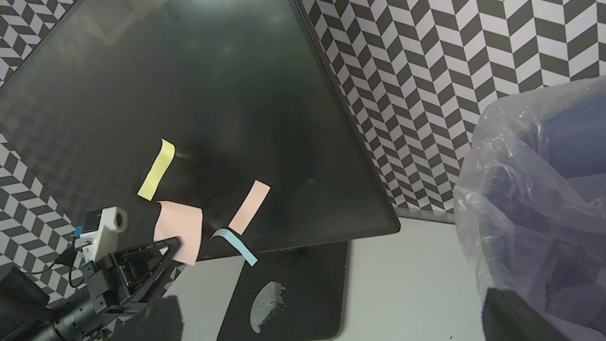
For the next grasp on the monitor at (180, 54), shift left or shift right? Left.
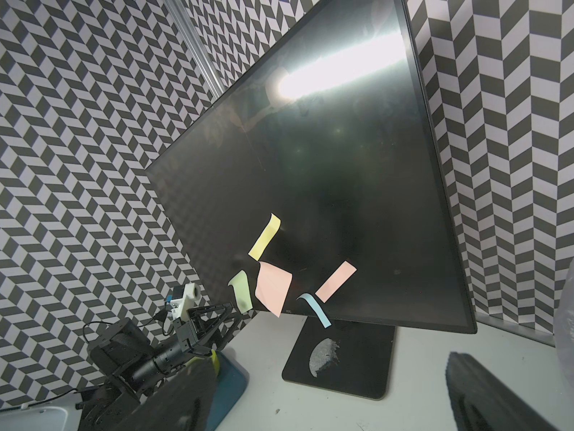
For the next grasp on the pink sticky note at (344, 271), shift left or shift right? Right.
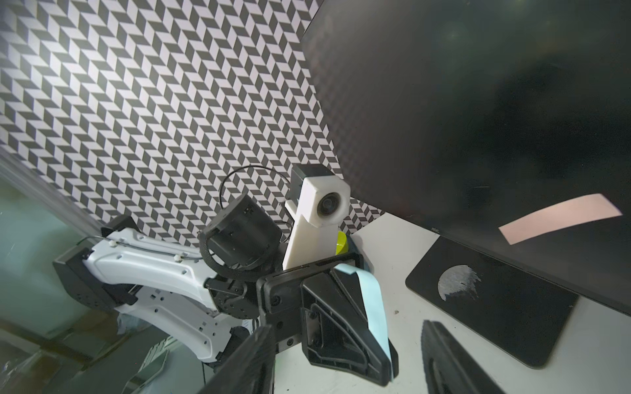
For the next grasp on the pink sticky note at (588, 208), shift left or shift right? Right.
